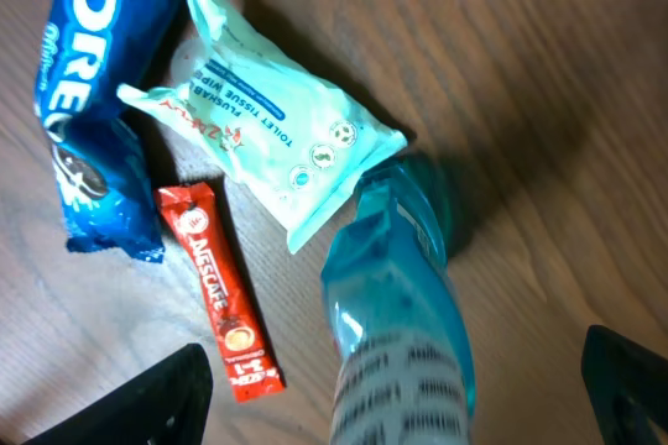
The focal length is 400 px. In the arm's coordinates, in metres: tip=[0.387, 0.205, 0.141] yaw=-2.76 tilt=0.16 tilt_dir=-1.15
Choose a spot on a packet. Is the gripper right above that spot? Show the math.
Packet: pixel (291, 136)
Going straight down, the gripper lands at: (384, 368)
Offset right in the image ≈ -0.049 m
Offset up in the image ≈ 0.047 m
Image right, in the arm's axes = (cos(yaw), sin(yaw)) = (cos(-2.76), sin(-2.76)) = (-0.928, -0.372)
Image up, in the arm's axes = (-sin(yaw), cos(yaw)) = (0.372, -0.928)
Move = offset right × image right + offset up × image up = -0.049 × (-0.928, -0.372) + 0.047 × (0.372, -0.928) = (0.063, -0.025) m
Goal = tip + move = (0.387, 0.205) + (0.063, -0.025) = (0.450, 0.180) m
Length of the move = √(0.063² + (-0.025)²) = 0.068 m
Lined up (within 0.02 m)? 0.068 ≥ 0.02, so no
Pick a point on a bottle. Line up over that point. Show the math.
Bottle: pixel (406, 387)
Going straight down, the gripper lands at: (384, 368)
Offset right in the image ≈ 0.005 m
Offset up in the image ≈ 0.004 m
Image right, in the arm's axes = (cos(yaw), sin(yaw)) = (cos(-2.76), sin(-2.76)) = (-0.928, -0.372)
Image up, in the arm's axes = (-sin(yaw), cos(yaw)) = (0.372, -0.928)
Move = offset right × image right + offset up × image up = 0.005 × (-0.928, -0.372) + 0.004 × (0.372, -0.928) = (-0.003, -0.006) m
Goal = tip + move = (0.387, 0.205) + (-0.003, -0.006) = (0.384, 0.199) m
Length of the move = √((-0.003)² + (-0.006)²) = 0.007 m
Lined up before the move (within 0.02 m)? 0.007 < 0.02, so yes
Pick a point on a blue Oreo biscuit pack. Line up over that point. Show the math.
Blue Oreo biscuit pack: pixel (104, 32)
Going straight down, the gripper lands at: (384, 368)
Offset right in the image ≈ -0.132 m
Offset up in the image ≈ 0.094 m
Image right, in the arm's axes = (cos(yaw), sin(yaw)) = (cos(-2.76), sin(-2.76)) = (-0.928, -0.372)
Image up, in the arm's axes = (-sin(yaw), cos(yaw)) = (0.372, -0.928)
Move = offset right × image right + offset up × image up = -0.132 × (-0.928, -0.372) + 0.094 × (0.372, -0.928) = (0.157, -0.038) m
Goal = tip + move = (0.387, 0.205) + (0.157, -0.038) = (0.544, 0.167) m
Length of the move = √(0.157² + (-0.038)²) = 0.162 m
Lined up before the move (within 0.02 m)? 0.162 ≥ 0.02, so no
